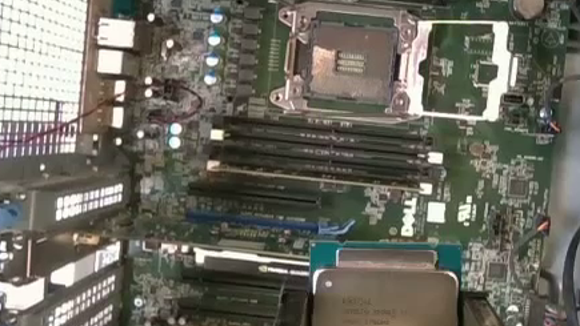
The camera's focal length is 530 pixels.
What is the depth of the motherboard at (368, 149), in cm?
36.0
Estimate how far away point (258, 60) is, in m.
0.356
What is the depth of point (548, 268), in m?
0.370
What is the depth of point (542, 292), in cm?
36.6
